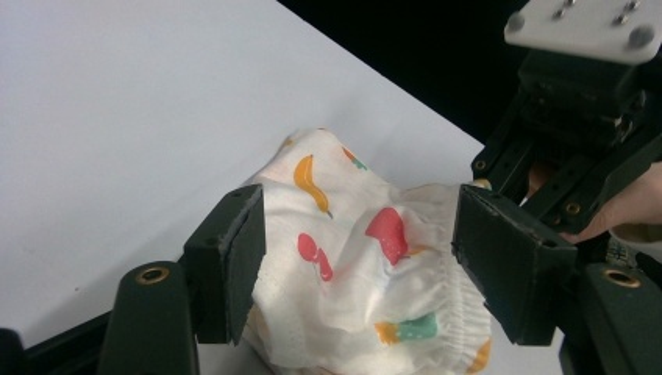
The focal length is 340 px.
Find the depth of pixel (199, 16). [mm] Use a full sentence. Pixel (199, 16) appears at a camera distance of 302 mm.
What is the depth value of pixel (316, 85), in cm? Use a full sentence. Pixel (316, 85) is at a depth of 31.8 cm.
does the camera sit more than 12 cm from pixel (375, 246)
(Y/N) Y
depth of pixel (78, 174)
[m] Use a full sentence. From where the picture was taken, pixel (78, 174) is about 0.148 m away.
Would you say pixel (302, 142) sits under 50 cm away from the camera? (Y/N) Y
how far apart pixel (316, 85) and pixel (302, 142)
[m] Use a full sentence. Pixel (316, 85) and pixel (302, 142) are 0.121 m apart.
